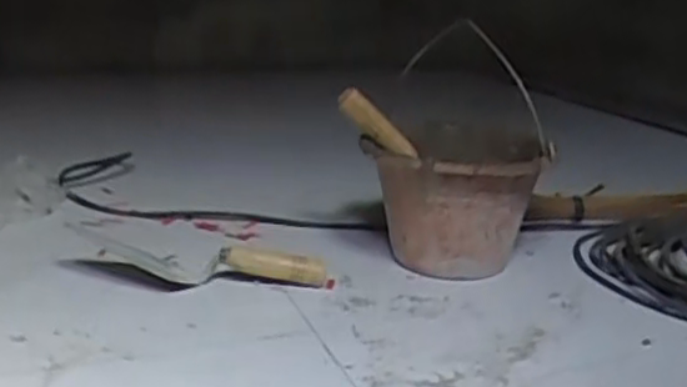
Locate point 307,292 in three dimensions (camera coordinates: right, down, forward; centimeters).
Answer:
(-4.4, 12.3, 100.3)

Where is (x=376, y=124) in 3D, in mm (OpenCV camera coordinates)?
(45, -94, 1104)

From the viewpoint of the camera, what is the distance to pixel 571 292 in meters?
1.056

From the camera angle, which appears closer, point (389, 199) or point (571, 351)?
point (571, 351)

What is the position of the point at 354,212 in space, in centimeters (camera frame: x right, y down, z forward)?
(1.7, 3.1, 129.3)

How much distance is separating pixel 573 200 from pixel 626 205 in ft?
0.364

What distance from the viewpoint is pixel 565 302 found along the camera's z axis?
3.352 ft

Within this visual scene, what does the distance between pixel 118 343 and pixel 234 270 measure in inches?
7.99

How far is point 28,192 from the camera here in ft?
4.258

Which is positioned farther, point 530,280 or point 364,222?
point 364,222

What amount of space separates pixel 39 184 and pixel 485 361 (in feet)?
2.671

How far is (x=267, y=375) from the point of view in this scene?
80.0cm

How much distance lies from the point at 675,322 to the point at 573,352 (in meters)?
0.160

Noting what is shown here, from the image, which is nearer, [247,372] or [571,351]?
[247,372]

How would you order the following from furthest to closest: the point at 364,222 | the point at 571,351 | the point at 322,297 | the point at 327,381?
the point at 364,222
the point at 322,297
the point at 571,351
the point at 327,381

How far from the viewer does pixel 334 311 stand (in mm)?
945

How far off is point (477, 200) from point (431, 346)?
21.4cm

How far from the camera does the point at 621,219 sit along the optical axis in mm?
1348

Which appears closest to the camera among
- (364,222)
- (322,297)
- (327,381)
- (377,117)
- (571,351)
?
(327,381)

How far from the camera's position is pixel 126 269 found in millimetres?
1041

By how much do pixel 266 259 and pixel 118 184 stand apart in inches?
25.84

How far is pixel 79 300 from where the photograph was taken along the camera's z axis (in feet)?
3.128

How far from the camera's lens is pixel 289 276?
1026 millimetres
